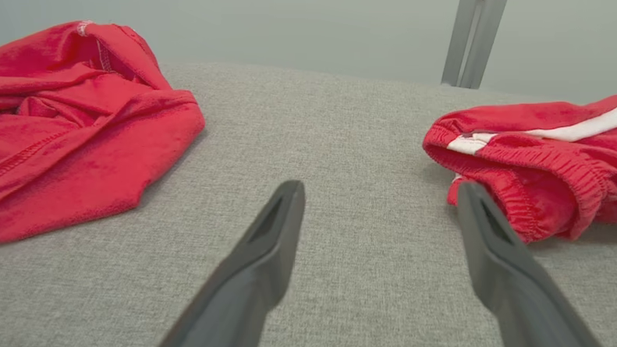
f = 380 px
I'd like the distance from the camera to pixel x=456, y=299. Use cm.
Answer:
About 19.3 centimetres.
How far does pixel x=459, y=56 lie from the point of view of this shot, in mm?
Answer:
About 683 millimetres.
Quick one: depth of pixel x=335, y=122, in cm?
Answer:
About 32.8 centimetres.
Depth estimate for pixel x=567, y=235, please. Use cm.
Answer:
About 21.1 centimetres.
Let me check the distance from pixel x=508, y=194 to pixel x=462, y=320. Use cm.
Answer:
About 7.5 centimetres.
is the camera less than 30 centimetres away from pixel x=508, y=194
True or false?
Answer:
True.
